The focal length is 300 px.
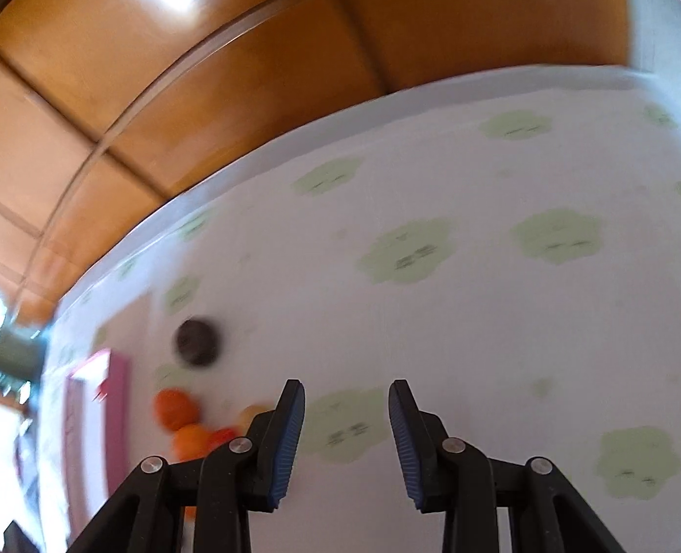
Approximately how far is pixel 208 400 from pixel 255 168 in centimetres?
25.8

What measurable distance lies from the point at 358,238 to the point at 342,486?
0.169 meters

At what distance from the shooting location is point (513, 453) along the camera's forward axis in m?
0.117

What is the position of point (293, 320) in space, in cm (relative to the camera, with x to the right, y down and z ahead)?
(-3.4, 3.1, 21.3)

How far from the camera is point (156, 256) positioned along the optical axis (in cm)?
35.6

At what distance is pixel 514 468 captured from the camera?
2.49 inches

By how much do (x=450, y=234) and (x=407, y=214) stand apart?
3.7 cm

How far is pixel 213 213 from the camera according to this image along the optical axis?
33.0 centimetres

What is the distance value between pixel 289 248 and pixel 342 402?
133mm

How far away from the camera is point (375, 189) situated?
0.778ft

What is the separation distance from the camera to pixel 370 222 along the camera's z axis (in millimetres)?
224

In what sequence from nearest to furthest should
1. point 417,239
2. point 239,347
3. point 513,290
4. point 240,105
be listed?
1. point 513,290
2. point 417,239
3. point 239,347
4. point 240,105

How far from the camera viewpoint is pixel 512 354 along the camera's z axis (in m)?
0.142

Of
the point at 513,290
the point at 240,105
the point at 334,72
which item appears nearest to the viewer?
the point at 513,290

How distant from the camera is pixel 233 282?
0.259 meters

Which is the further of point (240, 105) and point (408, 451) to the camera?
point (240, 105)

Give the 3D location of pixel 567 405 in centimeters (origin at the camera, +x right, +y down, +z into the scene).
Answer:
(12.1, 6.5, 11.5)

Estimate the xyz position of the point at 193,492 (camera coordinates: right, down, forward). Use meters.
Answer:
(-0.039, 0.055, 0.056)

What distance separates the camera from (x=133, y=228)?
47.2 centimetres

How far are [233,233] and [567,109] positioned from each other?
361 millimetres

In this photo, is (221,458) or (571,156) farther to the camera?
(571,156)

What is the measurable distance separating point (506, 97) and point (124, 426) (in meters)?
0.534

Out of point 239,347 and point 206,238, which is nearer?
point 239,347
